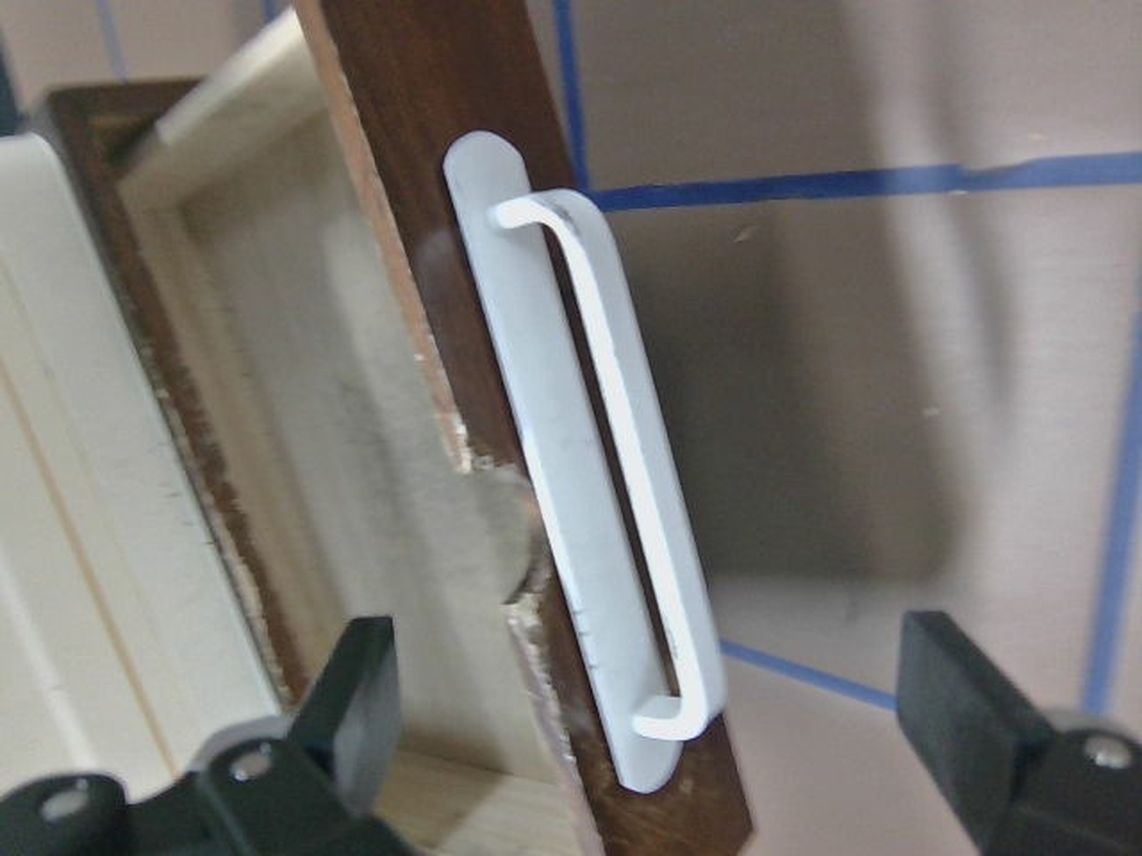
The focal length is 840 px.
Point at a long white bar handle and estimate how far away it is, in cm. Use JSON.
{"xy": [496, 205], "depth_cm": 21.8}
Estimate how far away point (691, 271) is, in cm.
38.2
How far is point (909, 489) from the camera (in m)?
0.35
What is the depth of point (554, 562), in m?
0.23
